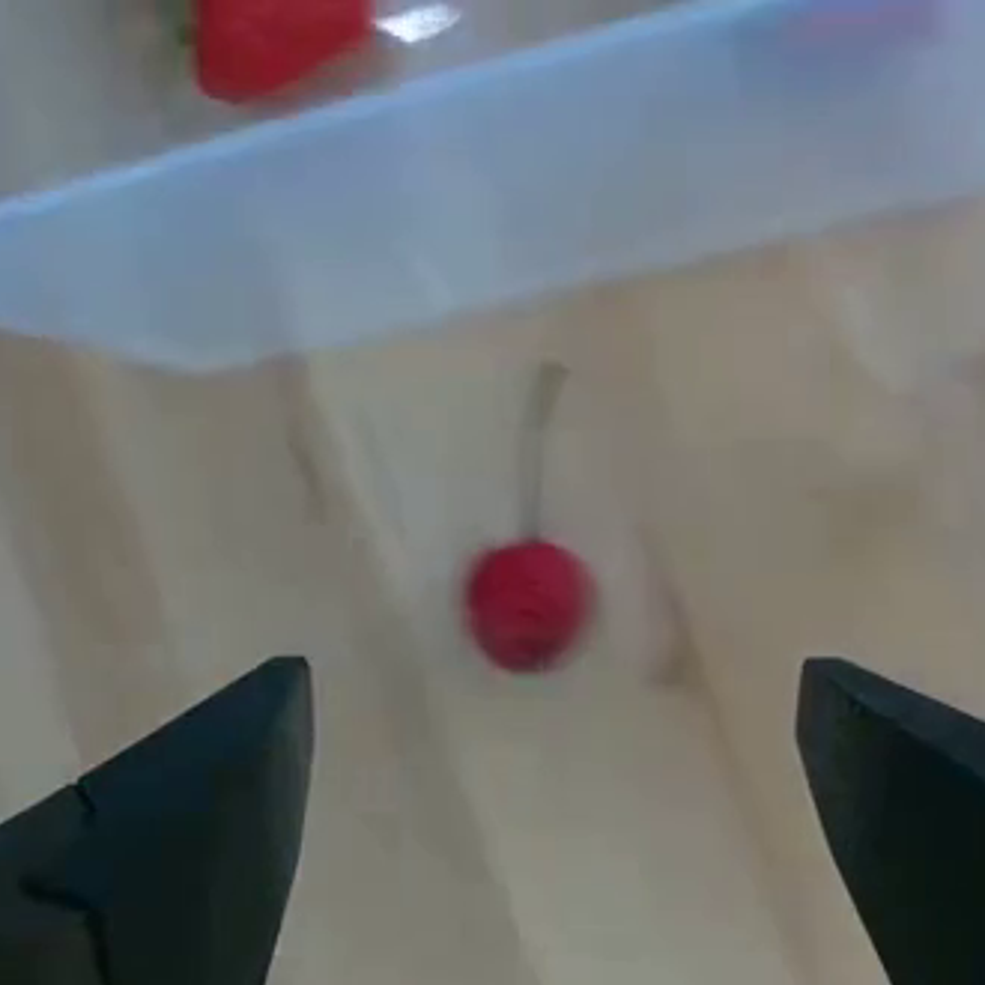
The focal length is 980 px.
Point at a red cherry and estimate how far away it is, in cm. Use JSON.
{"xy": [532, 592], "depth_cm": 16.8}
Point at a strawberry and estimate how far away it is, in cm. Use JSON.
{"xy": [279, 49], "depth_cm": 16.5}
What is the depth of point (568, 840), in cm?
16.7
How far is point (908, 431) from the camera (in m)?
0.161
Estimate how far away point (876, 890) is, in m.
0.092
